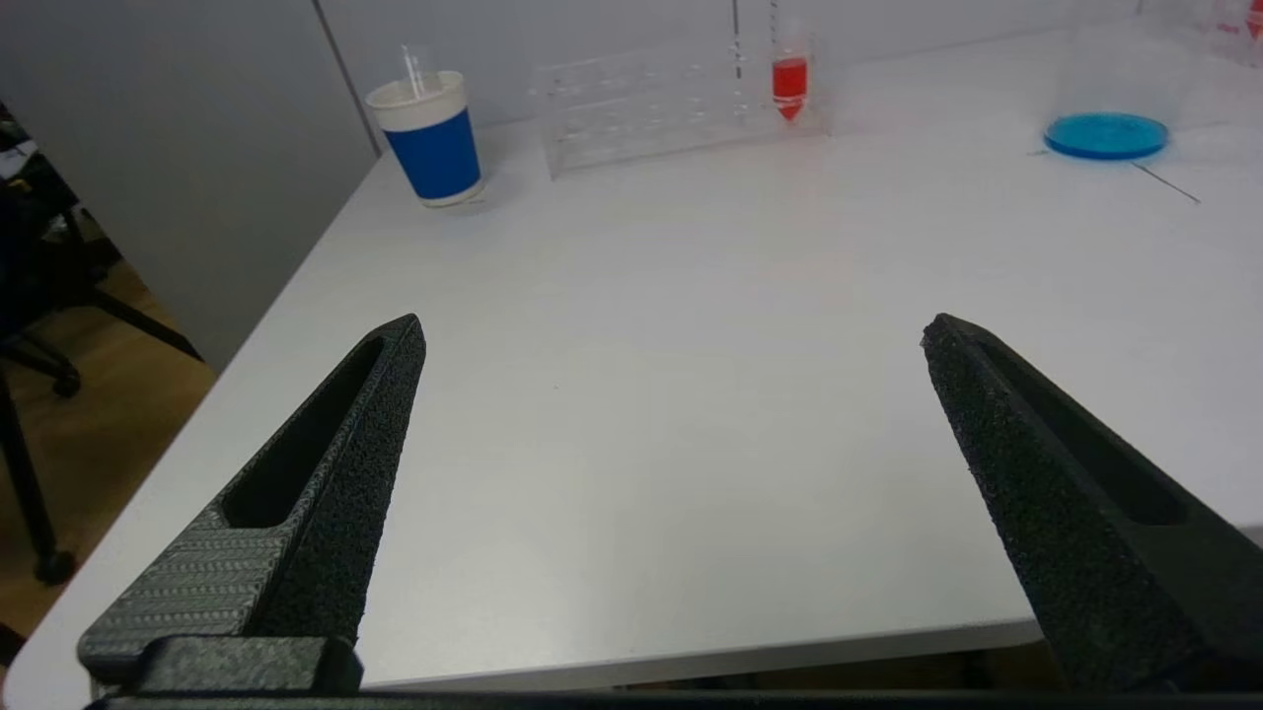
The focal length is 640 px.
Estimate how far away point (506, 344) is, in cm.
37.7
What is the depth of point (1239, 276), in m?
0.320
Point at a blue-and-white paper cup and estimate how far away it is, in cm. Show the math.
Location: (422, 121)
Endpoints: (394, 149), (472, 132)
Size in the image = √((472 − 394)² + (149 − 132)²) = 80 px
True size ≈ 6.5 cm
Distance from the camera = focal length × true size / size in the image = 640 × 6.5 / 80 = 52.0 cm
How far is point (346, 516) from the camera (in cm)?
8.7
